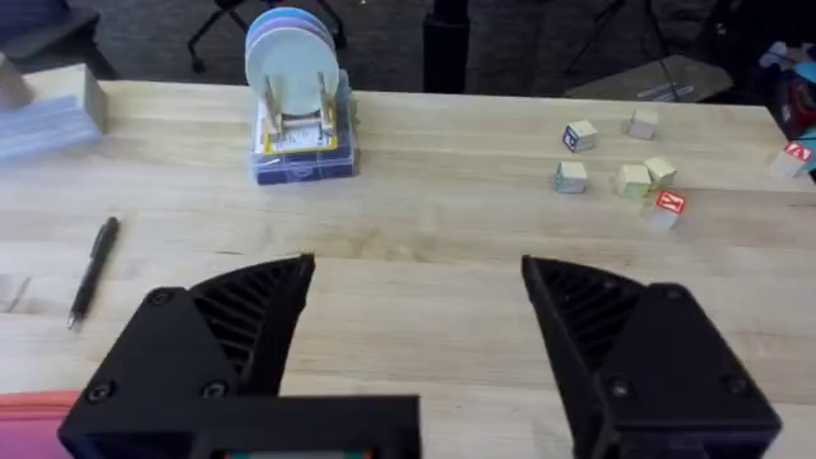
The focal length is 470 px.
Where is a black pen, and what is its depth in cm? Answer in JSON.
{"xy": [106, 237], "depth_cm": 54.7}
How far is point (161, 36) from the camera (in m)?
2.339
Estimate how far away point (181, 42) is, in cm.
230.6
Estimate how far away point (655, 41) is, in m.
2.402
